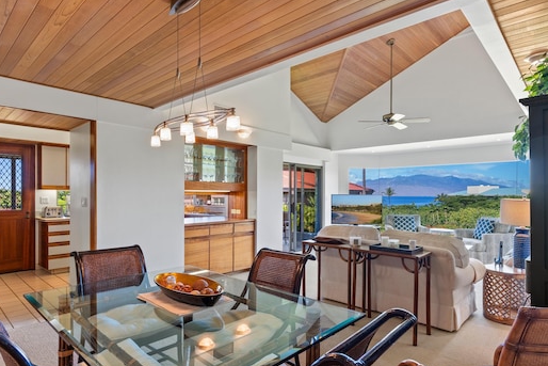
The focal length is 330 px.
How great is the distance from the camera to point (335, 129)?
29.5 feet

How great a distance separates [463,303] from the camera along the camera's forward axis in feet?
11.3

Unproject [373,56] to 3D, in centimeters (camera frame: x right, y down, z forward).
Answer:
(208, -263, 702)

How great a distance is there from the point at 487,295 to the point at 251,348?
3.30 metres

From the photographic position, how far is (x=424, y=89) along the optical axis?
731 cm

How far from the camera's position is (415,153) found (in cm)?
900

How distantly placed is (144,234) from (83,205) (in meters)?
0.83

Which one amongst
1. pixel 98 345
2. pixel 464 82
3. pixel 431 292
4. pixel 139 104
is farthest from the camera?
pixel 464 82

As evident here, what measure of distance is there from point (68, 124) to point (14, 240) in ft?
9.06

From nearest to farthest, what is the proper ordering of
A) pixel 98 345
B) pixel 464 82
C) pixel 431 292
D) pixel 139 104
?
pixel 98 345 → pixel 431 292 → pixel 139 104 → pixel 464 82

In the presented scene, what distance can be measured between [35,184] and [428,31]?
777 cm

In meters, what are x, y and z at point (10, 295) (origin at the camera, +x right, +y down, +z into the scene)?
(-3.52, 1.50, 4.42)

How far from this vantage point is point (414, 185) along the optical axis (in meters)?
9.24

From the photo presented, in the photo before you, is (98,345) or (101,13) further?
(101,13)

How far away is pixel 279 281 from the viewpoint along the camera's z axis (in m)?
2.54

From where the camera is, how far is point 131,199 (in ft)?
14.4

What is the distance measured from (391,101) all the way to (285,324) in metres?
6.98

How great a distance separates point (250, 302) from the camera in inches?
89.1

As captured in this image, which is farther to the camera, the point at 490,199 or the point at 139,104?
the point at 490,199

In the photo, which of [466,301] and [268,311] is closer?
[268,311]

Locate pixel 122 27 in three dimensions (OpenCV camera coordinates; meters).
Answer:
(-1.05, -1.07, 2.37)

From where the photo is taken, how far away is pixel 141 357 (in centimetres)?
154

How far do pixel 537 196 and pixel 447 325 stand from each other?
6.76 ft
